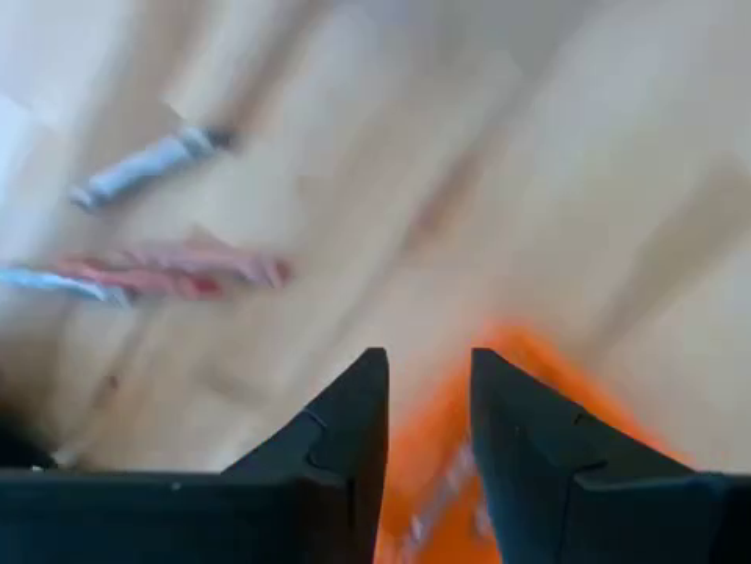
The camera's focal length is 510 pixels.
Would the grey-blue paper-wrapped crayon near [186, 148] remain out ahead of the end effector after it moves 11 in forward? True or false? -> False.
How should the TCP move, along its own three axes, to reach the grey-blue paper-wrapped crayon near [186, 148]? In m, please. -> left 0.112, up 0.034 and forward 0.168
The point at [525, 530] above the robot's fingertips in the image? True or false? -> False.
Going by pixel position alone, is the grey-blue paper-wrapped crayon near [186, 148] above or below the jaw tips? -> Above.
